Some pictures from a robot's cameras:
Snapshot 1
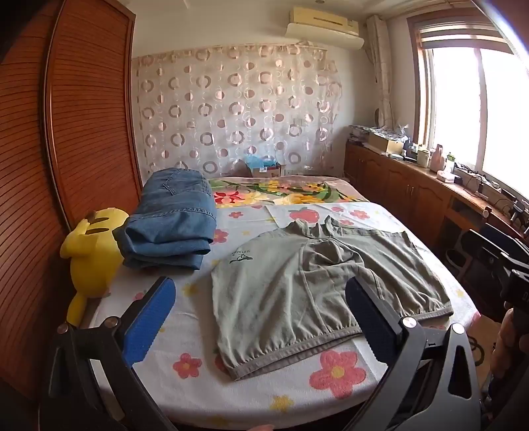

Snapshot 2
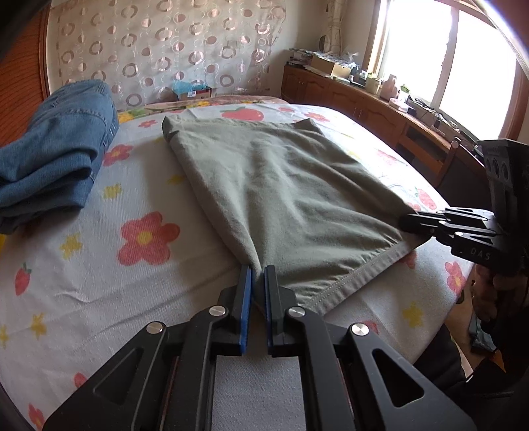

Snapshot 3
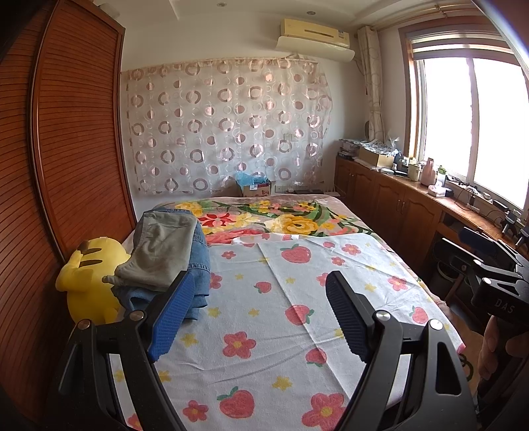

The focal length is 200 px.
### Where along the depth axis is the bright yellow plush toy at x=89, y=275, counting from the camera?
roughly 432mm

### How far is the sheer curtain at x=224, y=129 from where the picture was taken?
roughly 1896mm

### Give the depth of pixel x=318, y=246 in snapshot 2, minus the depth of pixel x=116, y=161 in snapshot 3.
-821mm

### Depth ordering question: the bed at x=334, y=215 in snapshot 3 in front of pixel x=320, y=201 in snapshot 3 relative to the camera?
yes

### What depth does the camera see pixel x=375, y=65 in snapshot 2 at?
roughly 1245mm

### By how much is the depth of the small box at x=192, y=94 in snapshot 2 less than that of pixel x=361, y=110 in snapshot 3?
515mm

